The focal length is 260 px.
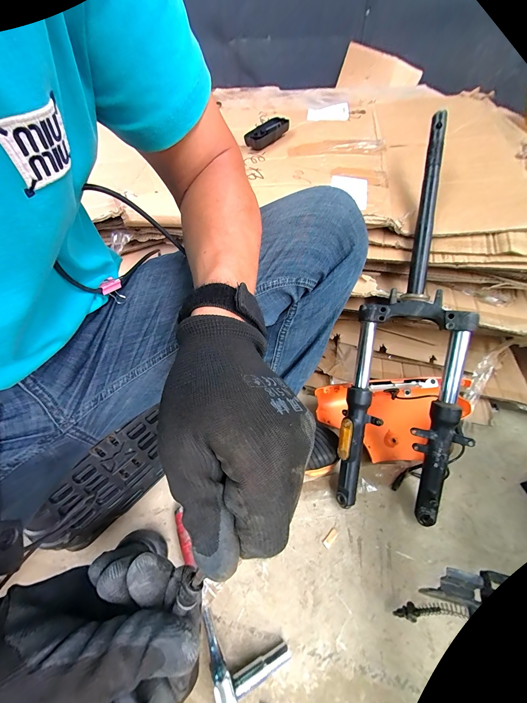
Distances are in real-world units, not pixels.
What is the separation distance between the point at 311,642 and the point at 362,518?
0.606 ft

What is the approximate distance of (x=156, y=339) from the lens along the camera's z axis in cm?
30.5

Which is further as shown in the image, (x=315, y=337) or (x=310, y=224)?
(x=315, y=337)

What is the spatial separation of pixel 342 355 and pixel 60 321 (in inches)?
22.05

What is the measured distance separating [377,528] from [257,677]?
0.865 feet

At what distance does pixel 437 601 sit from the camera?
0.36 m

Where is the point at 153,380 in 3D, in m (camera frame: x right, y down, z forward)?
(-0.134, 0.036, 0.317)

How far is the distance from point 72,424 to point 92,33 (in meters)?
0.31

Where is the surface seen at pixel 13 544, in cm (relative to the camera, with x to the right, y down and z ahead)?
(-15.9, 12.2, 16.5)

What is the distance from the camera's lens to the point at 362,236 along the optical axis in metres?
0.29

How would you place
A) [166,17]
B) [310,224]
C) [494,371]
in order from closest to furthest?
[166,17] → [310,224] → [494,371]

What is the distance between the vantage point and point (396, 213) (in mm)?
468

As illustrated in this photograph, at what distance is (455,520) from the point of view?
0.46 m

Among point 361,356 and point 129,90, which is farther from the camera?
point 361,356

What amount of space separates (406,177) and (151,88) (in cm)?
49.0

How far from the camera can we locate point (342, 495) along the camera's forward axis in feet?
1.52

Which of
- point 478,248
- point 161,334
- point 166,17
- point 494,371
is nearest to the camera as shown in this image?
point 166,17

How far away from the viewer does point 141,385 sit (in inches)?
12.29

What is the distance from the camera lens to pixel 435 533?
449 mm

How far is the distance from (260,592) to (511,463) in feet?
1.75

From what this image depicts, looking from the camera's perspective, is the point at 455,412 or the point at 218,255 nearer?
the point at 218,255

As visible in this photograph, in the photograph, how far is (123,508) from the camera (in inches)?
18.60

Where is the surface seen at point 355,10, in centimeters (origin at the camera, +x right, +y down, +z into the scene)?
(30.4, -113.1, 86.2)
